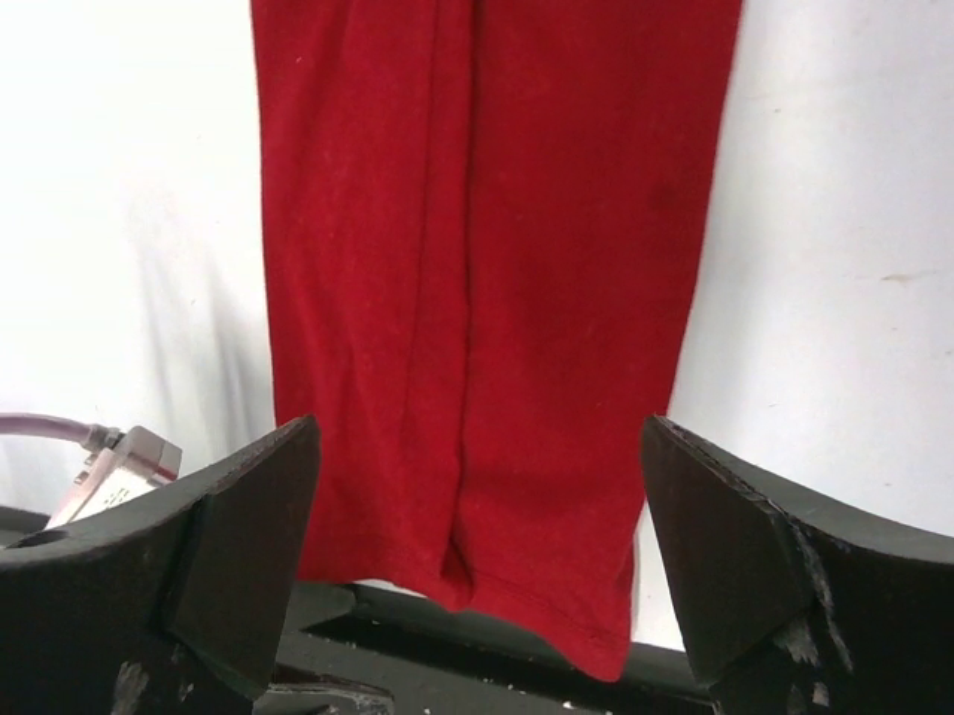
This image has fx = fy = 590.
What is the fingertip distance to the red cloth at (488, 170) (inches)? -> 5.4 inches
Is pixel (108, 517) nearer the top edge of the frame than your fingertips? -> no
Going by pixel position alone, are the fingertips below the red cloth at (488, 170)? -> yes
